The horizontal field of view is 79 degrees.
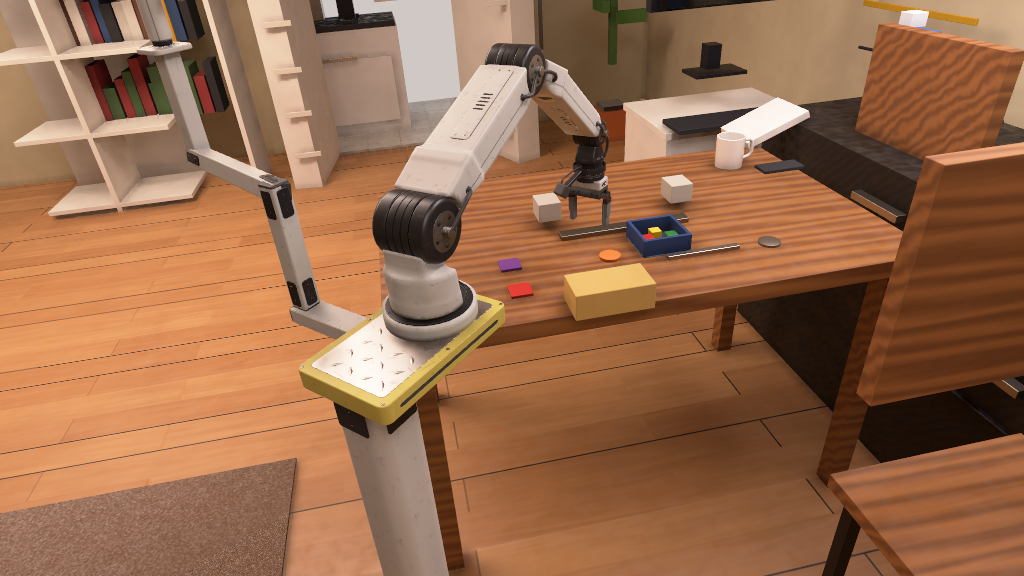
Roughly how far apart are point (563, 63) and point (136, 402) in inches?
150.30

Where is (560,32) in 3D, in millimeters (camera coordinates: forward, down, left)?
(4791, -1951, -370)

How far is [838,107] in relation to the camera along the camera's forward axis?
2159 mm

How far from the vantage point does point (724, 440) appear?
2025 millimetres

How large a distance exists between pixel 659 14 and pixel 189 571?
4529 millimetres

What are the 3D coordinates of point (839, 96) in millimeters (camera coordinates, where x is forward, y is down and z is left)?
(2917, -890, -1523)

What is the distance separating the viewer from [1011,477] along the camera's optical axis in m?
1.246

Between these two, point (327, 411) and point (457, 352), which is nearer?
point (457, 352)

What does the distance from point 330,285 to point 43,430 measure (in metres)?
1.239

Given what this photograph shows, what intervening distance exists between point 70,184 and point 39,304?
6.190 ft

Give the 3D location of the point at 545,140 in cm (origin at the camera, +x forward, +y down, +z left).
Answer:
(467.9, -110.0, -25.0)

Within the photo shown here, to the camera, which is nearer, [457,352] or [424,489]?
[457,352]

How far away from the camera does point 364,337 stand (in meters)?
0.869

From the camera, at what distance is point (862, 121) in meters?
1.914

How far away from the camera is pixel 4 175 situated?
4.525 meters

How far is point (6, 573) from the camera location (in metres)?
1.751

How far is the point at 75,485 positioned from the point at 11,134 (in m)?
3.596

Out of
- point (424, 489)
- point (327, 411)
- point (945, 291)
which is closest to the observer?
point (424, 489)

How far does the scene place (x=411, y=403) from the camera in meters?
0.785

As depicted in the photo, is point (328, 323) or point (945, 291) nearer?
point (328, 323)

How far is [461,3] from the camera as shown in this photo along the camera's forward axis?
4190 mm

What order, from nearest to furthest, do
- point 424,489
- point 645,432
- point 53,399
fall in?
point 424,489
point 645,432
point 53,399

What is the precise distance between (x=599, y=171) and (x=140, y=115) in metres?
3.824
